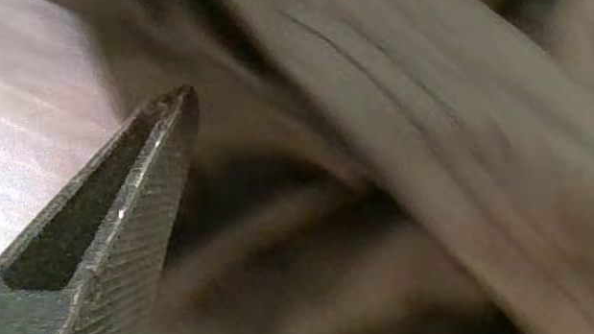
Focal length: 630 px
**Question:** Tell me how far into the scene the point at x=12, y=199 sits, measured from the camera.
a: 71 mm
b: 145 mm
**Answer:** b

**Question:** What depth does the camera see the point at x=6, y=219 at?
a: 79 mm
b: 144 mm
c: 476 mm
d: 262 mm
**Answer:** b

**Question:** Estimate depth: the point at x=232, y=206.
a: 253 mm
b: 157 mm
**Answer:** b

**Question:** How far away does the point at x=33, y=168 sit from the point where this was shot?
a: 279 mm
b: 79 mm
c: 522 mm
d: 149 mm
**Answer:** d

**Question:** Estimate how far from the lens the point at x=69, y=164 is.
a: 153 mm
b: 257 mm
c: 432 mm
**Answer:** a

